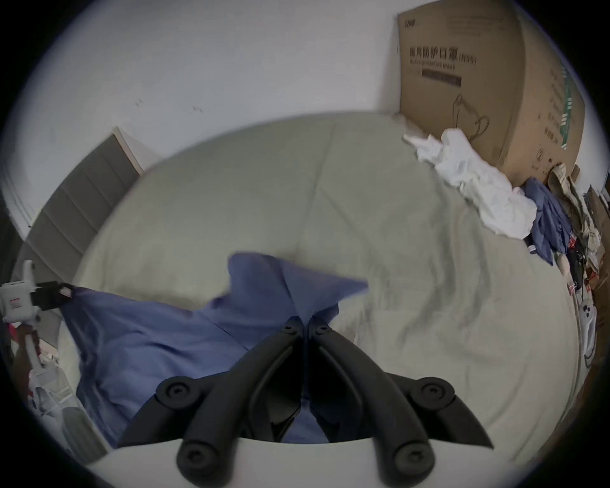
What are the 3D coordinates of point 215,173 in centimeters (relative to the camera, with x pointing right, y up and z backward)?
(-23.2, 18.5, -41.2)

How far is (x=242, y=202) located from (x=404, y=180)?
29.4 cm

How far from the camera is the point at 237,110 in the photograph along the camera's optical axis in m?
0.63

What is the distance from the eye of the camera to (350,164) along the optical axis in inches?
13.15

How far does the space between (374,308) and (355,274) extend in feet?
0.14

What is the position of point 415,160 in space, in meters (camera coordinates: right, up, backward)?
(0.246, 0.187, -0.325)

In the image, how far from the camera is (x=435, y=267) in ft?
0.59

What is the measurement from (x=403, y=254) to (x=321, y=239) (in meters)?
0.11

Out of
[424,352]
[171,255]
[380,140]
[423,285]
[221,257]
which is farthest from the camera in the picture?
[380,140]

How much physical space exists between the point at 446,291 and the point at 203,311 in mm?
285

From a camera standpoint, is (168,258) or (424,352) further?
(168,258)

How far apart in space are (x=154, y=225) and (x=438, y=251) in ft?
1.83

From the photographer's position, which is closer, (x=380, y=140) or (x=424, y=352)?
(x=424, y=352)

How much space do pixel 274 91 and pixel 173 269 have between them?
30.26 inches

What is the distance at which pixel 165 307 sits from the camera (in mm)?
190

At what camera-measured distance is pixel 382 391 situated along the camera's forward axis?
44 millimetres

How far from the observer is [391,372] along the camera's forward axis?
129 mm

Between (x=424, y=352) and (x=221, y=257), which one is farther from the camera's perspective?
(x=221, y=257)

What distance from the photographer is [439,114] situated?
35.2cm

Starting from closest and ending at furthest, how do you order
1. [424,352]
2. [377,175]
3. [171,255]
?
1. [424,352]
2. [171,255]
3. [377,175]

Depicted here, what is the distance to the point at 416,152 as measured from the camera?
33.7 centimetres

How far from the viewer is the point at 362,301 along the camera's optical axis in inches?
6.95

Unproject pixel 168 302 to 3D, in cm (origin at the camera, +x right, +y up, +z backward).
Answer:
(-19.7, -8.3, -20.6)
